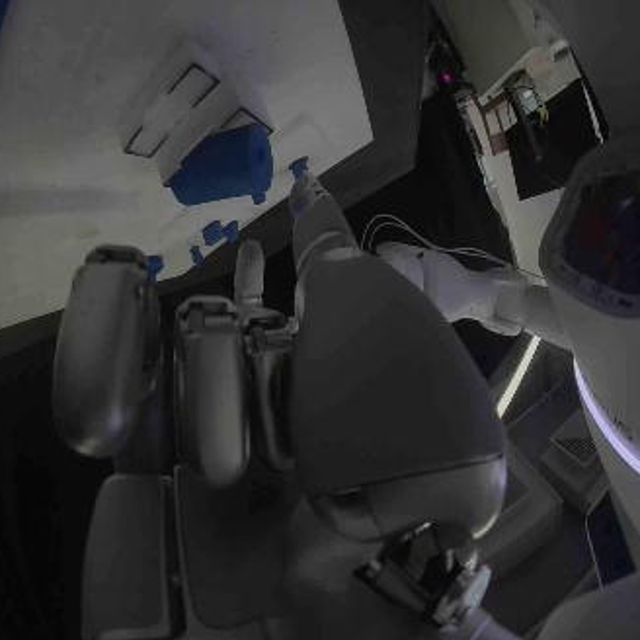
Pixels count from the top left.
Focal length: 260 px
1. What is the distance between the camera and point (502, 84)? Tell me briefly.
Point (502, 84) sits about 0.860 m away.
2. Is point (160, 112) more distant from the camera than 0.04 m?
Yes
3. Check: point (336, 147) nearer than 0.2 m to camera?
No
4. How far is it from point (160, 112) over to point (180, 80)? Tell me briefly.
The distance is about 0.019 m.
